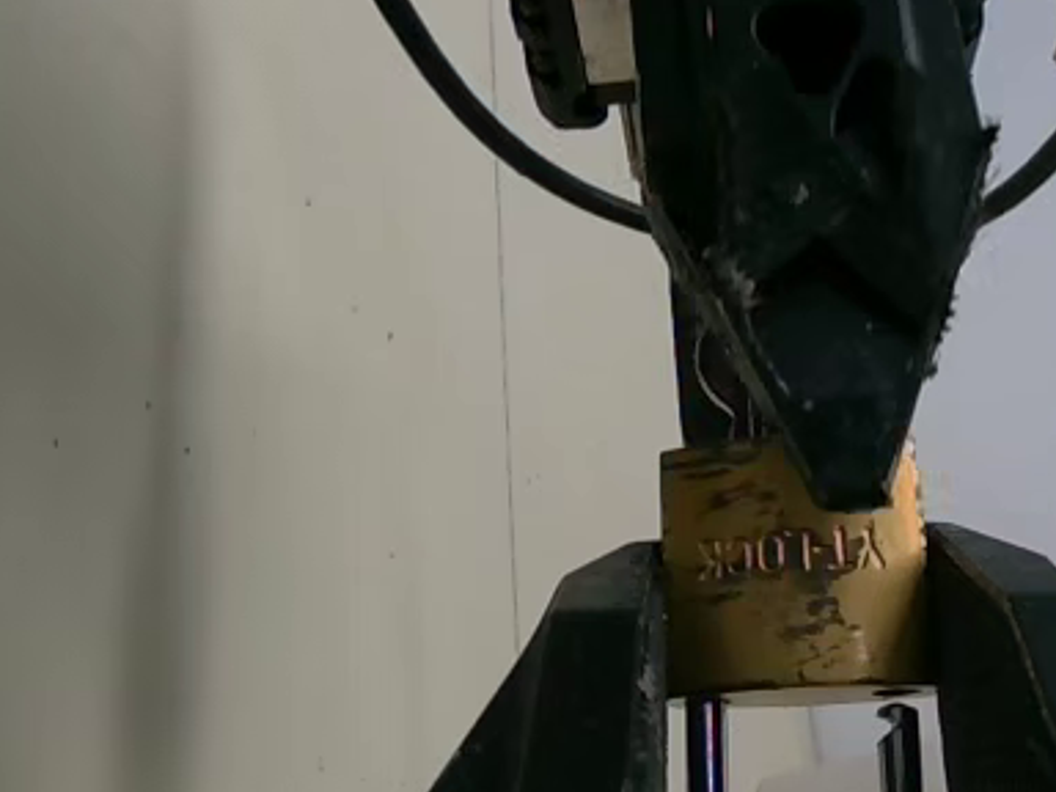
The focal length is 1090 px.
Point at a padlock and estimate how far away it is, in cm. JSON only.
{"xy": [790, 592], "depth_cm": 9.1}
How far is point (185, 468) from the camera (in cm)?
21.5
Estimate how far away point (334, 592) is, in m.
0.25
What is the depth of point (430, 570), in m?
0.29
